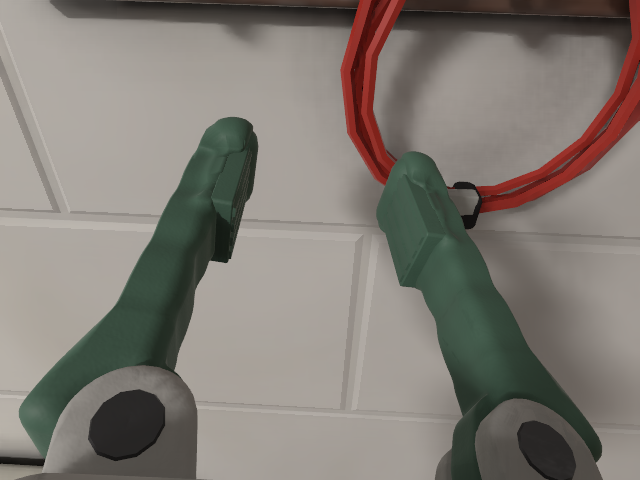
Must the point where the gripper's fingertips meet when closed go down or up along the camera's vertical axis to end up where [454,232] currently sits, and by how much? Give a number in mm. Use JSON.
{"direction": "down", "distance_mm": 20}

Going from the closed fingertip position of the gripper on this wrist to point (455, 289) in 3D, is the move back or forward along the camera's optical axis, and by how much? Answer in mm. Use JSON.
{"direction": "back", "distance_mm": 38}

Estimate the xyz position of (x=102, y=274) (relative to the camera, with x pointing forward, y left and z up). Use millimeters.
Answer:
(283, 157, -25)

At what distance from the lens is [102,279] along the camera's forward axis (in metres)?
0.285

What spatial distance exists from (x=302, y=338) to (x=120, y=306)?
25.1 cm

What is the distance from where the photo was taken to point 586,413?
34.8 centimetres

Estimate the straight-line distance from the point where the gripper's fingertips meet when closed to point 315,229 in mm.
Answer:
123

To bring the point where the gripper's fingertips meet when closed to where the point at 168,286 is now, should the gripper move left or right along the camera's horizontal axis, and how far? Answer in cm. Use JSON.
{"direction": "left", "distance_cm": 2.9}

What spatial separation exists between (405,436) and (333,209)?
260mm

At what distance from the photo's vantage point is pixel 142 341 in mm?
65

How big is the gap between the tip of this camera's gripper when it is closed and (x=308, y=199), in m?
0.109

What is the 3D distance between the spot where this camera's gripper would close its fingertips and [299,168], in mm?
100

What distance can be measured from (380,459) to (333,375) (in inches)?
5.58

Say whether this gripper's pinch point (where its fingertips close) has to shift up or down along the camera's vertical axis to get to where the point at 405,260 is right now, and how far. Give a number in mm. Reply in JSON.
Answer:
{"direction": "down", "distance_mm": 28}

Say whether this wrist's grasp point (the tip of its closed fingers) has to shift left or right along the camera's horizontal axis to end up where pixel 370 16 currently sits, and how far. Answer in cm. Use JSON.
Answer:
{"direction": "right", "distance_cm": 1.9}

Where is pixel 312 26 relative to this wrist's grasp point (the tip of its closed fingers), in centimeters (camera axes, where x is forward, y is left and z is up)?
(5.6, 0.4, 8.2)

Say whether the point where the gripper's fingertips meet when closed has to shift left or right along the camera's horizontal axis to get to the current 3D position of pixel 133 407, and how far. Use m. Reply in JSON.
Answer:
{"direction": "left", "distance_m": 0.026}

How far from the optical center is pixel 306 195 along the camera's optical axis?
0.790 feet

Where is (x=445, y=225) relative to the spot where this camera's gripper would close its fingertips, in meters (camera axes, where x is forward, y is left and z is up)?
(-0.025, -0.035, -0.018)

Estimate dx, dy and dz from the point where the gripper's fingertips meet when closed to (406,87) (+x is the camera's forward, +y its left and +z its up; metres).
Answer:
(0.070, -0.045, 0.058)
